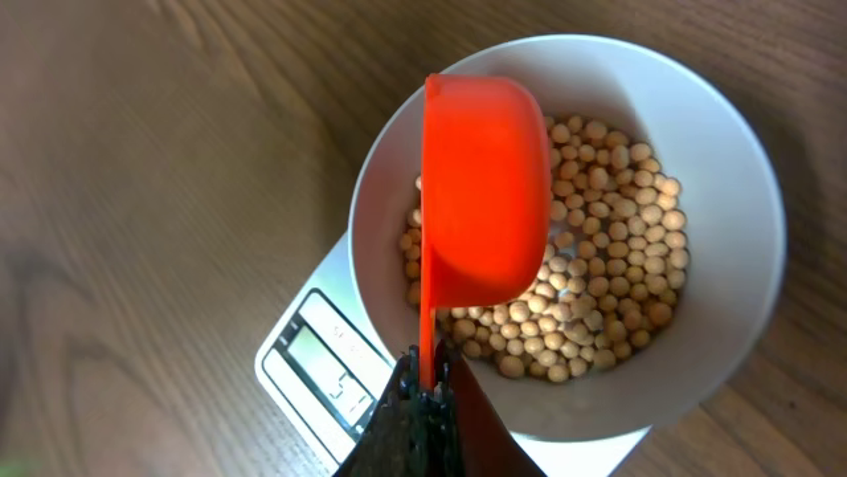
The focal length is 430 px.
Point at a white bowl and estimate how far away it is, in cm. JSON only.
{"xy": [596, 77], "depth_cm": 14.2}
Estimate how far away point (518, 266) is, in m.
0.098
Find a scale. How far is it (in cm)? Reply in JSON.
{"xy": [324, 362], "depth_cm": 21.0}
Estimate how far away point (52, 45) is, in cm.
36.3
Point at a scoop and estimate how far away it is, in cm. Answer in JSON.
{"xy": [486, 147], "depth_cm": 9.3}
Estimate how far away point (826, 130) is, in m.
0.177
